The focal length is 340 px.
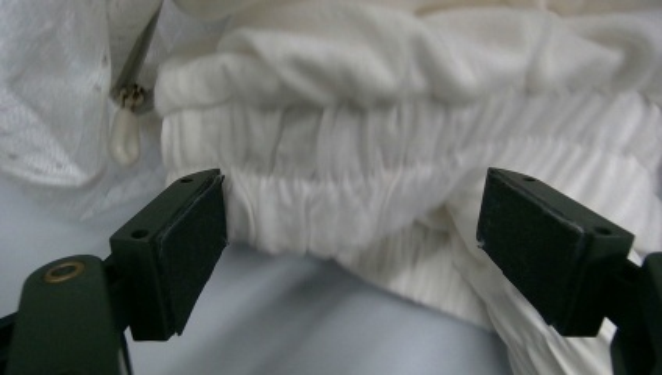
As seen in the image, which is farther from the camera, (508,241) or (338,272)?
(338,272)

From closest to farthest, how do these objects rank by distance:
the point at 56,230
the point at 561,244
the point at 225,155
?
the point at 561,244
the point at 225,155
the point at 56,230

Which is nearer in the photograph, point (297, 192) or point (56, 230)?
point (297, 192)

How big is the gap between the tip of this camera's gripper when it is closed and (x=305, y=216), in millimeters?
23

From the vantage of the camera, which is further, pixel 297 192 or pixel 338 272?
pixel 338 272

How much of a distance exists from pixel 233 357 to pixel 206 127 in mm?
81

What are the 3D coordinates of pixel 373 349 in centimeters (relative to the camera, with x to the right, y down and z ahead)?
(1.6, 6.0, 12.6)

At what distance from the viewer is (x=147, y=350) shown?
11.5 centimetres

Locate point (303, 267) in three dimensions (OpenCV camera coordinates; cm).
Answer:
(-1.1, 3.2, 13.5)

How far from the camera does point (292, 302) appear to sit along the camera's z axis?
0.13 m

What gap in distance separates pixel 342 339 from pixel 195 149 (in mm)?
85

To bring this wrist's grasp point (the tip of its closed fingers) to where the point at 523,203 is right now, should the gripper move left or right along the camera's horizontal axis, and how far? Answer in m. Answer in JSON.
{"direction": "right", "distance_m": 0.032}

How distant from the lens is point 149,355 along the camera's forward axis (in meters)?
0.12

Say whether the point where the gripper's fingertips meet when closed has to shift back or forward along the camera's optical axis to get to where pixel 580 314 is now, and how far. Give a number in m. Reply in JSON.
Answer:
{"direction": "back", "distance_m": 0.050}

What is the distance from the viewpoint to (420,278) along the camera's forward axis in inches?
5.03

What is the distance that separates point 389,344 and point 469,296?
35 mm

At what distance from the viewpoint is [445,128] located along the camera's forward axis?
0.10 metres

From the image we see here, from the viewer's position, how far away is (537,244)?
0.07m

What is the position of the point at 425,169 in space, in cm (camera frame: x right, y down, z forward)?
(2.8, -0.5, 10.1)

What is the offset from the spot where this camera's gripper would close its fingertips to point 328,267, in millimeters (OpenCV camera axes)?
(-11, 30, 25)

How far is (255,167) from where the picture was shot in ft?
0.31

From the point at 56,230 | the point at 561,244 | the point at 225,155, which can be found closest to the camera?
the point at 561,244

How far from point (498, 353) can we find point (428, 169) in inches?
3.50

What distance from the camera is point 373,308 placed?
0.426 ft

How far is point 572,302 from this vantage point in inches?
2.43

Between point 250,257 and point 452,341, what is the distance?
3.38 inches
